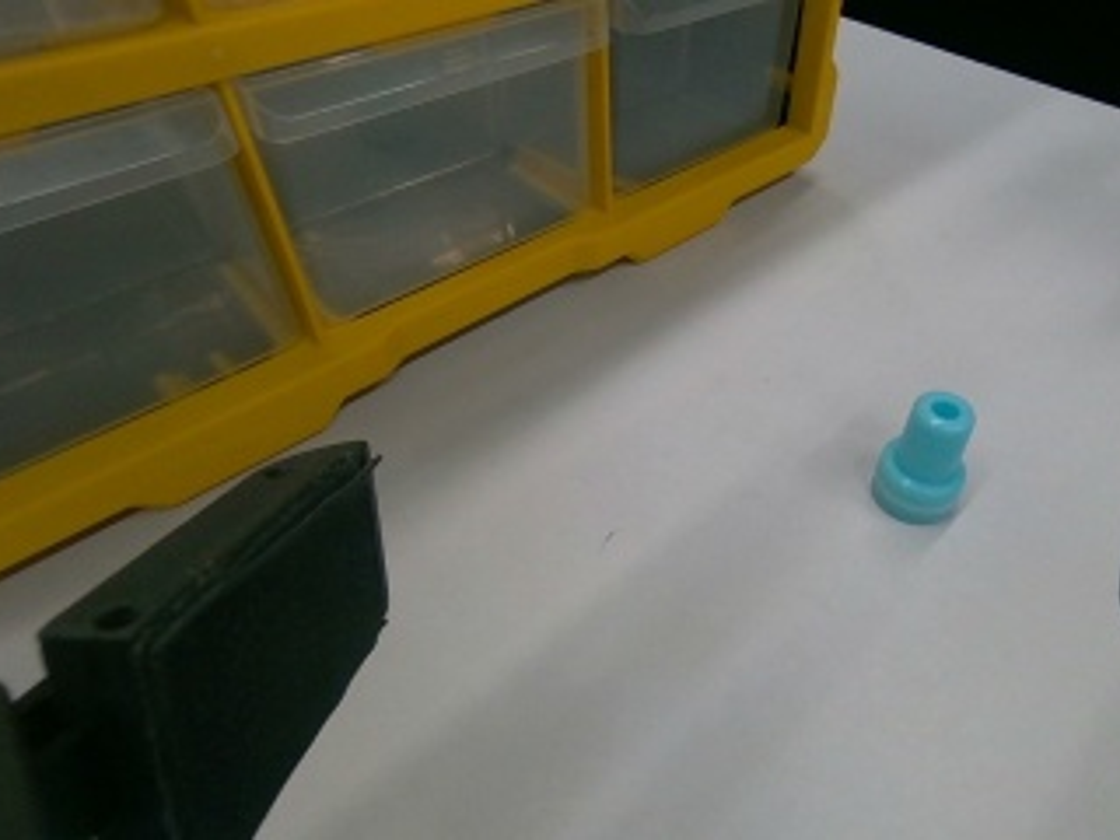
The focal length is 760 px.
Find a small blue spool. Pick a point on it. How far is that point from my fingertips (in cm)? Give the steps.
Where the fingertips would meet: pixel (737, 470), depth ≈ 11.4 cm
Small blue spool: pixel (922, 463), depth ≈ 21.9 cm
Ahead = object depth − fingertip depth = 21.9 − 11.4 = 10.5 cm
Right of the fingertips ≈ 6.2 cm
Down from the fingertips ≈ 0.5 cm
Distance = √(ahead² + right² + down²) = √(10.5² + 6.2² + 0.5²) = 12.2 cm
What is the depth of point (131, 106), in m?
0.168
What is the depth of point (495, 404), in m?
0.259
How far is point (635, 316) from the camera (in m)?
0.295
